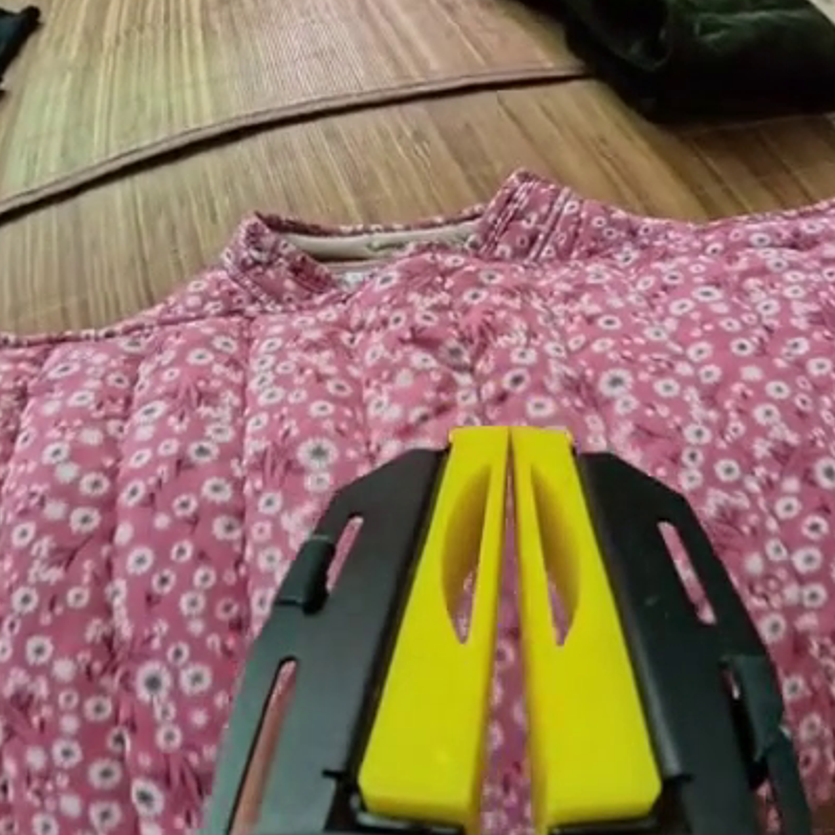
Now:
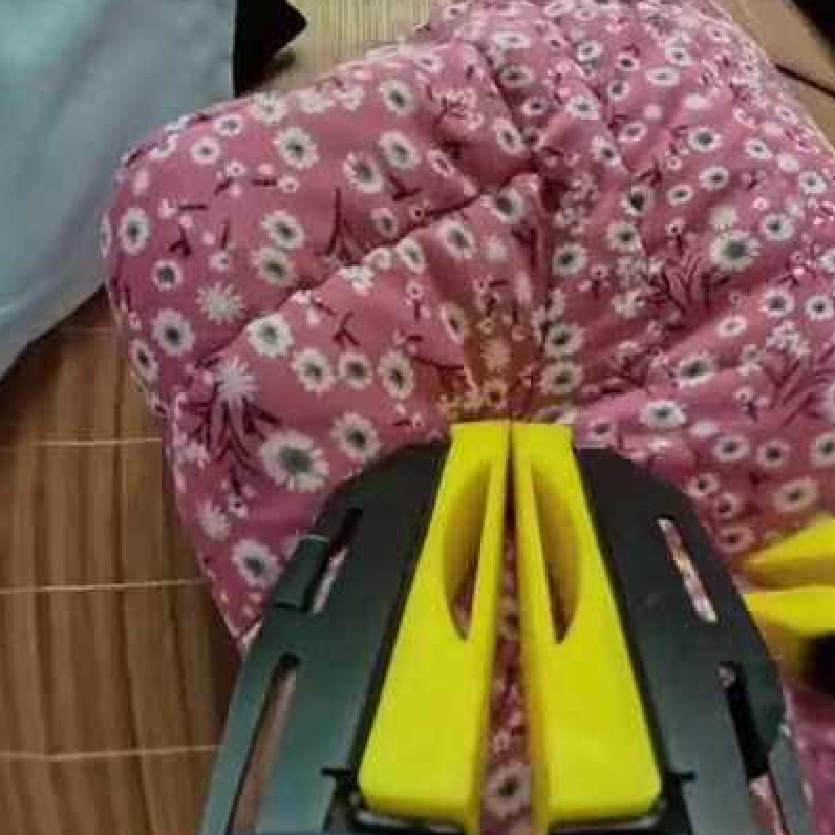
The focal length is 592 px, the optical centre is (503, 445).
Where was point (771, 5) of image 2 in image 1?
[458, 15]
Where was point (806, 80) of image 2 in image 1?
[499, 84]
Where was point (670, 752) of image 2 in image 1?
on the gripper
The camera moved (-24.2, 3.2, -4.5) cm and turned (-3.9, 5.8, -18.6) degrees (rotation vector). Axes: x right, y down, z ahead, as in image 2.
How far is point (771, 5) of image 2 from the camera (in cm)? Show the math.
In image 1: (458, 15)
Lens distortion: too large to triangulate
Estimated depth ≈ 50.0 cm
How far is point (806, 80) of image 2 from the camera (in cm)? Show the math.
In image 1: (499, 84)
Lens distortion: too large to triangulate
Estimated depth ≈ 47.1 cm
